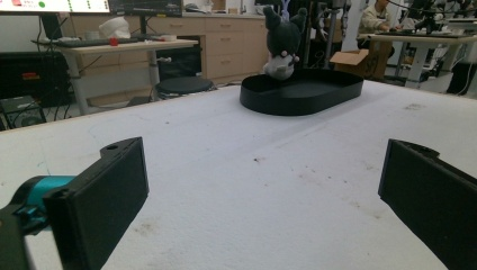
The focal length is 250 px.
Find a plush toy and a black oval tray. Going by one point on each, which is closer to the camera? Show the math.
Plush toy: at (285, 30), depth ≈ 43.7 cm
Black oval tray: at (295, 89), depth ≈ 52.9 cm
Compare the depths: 43.7 < 52.9
Closer: plush toy
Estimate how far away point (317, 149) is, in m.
0.285
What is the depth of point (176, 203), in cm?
19.8
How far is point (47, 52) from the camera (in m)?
2.034
